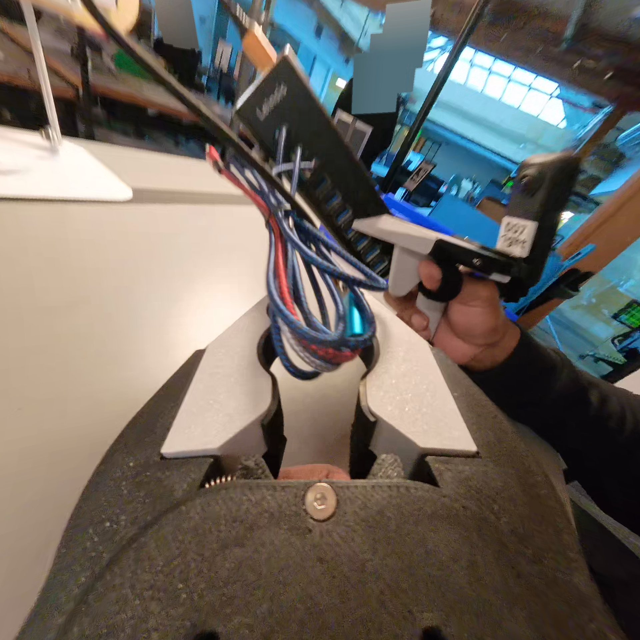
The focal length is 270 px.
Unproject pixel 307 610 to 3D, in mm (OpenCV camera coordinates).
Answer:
(-2, 42, 39)

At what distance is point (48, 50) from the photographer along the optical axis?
121.2 cm

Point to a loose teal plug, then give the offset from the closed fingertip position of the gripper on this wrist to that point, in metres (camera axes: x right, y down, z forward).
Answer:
(353,318), offset (0.012, 0.015, -0.053)

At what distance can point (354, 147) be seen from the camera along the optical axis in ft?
5.59

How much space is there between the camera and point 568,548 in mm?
48

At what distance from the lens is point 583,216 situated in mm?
4401

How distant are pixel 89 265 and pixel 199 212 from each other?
195mm

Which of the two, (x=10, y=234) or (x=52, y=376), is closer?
(x=52, y=376)

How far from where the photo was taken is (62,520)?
11.9cm

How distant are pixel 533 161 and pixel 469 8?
20.846 ft

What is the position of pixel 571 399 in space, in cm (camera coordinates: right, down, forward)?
(25.7, 8.1, 27.4)

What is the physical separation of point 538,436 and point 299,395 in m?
0.29

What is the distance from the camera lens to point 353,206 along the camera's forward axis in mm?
211

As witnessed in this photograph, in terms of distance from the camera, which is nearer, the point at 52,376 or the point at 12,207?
the point at 52,376

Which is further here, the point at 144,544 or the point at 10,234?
the point at 10,234

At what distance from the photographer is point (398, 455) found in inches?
2.59

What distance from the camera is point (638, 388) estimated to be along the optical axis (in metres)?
0.52

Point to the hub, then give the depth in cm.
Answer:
(304,138), 18.4 cm

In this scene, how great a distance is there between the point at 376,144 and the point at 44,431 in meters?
2.17
